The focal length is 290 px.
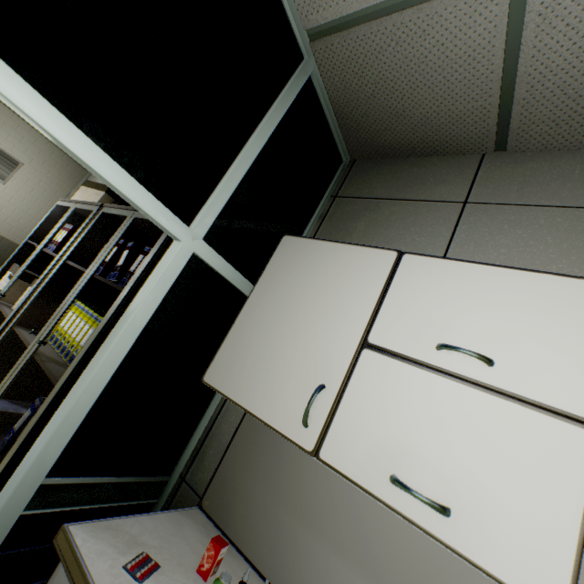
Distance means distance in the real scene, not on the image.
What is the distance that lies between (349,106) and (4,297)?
3.17 metres

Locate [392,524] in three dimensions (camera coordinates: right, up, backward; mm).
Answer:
(371, -854, -1073)

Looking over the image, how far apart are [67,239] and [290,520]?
314 cm

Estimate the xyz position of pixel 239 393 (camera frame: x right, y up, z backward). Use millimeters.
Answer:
(-206, -399, -1145)

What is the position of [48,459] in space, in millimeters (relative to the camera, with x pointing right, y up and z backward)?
(-880, -606, -1057)

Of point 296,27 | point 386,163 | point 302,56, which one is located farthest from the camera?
point 386,163

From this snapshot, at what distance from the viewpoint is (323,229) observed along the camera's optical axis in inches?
77.1

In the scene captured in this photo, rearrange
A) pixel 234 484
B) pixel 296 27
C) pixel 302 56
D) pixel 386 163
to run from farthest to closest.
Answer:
1. pixel 386 163
2. pixel 302 56
3. pixel 296 27
4. pixel 234 484

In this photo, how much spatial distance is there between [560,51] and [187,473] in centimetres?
255

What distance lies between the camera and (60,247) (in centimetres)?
286

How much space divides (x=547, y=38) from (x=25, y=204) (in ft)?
21.4

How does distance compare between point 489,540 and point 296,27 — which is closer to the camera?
point 489,540

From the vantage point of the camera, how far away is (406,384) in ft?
2.93

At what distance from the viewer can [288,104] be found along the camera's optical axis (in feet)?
5.16

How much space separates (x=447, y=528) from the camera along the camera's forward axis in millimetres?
702

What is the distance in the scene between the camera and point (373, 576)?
103cm

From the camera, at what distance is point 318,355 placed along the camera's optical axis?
1.07m

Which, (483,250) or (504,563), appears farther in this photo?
(483,250)

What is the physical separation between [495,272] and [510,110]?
1061mm

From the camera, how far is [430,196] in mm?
1698

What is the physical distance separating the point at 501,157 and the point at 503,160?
0.08 ft

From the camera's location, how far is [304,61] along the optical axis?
1.60 metres

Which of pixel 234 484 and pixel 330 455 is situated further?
pixel 234 484
